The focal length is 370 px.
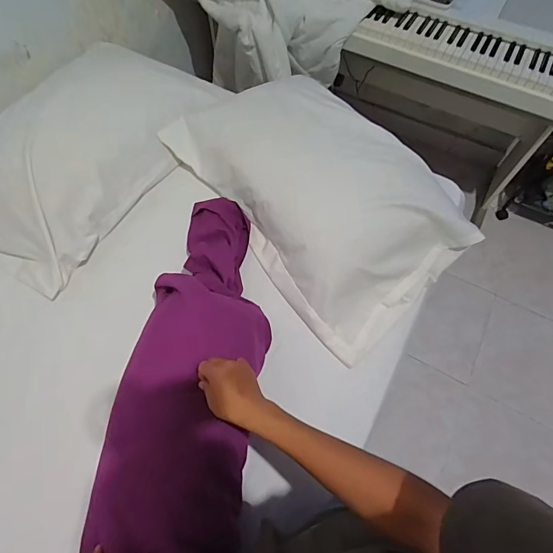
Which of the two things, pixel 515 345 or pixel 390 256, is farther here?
pixel 515 345

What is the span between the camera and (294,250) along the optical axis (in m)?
0.750

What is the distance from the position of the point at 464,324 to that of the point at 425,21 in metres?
0.999

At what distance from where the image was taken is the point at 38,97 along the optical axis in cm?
76.0

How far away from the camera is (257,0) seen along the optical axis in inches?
41.50

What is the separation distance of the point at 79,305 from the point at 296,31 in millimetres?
1000

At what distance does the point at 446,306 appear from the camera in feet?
4.425

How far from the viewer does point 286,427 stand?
44.5 centimetres

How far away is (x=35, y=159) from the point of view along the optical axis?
2.383 feet

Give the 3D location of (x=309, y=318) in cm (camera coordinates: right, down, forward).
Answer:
(6.3, 7.8, 71.9)

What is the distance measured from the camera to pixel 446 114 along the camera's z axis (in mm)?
1502

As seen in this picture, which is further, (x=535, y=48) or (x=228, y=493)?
(x=535, y=48)

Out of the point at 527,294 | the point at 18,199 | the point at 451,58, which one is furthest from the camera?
the point at 527,294

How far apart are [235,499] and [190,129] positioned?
0.754m

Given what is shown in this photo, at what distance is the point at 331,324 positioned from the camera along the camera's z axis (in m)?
0.714

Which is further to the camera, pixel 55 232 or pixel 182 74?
pixel 182 74

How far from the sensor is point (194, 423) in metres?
0.503

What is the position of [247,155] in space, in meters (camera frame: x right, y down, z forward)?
(-0.063, -0.269, 0.796)

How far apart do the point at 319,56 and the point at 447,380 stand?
1.160 meters

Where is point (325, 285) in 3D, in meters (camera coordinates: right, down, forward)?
(0.094, 0.014, 0.714)

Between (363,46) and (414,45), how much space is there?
157mm

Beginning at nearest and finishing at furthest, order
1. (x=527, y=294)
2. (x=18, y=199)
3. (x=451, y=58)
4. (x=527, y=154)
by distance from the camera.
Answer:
(x=18, y=199)
(x=451, y=58)
(x=527, y=154)
(x=527, y=294)

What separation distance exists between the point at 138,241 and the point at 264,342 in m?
0.408
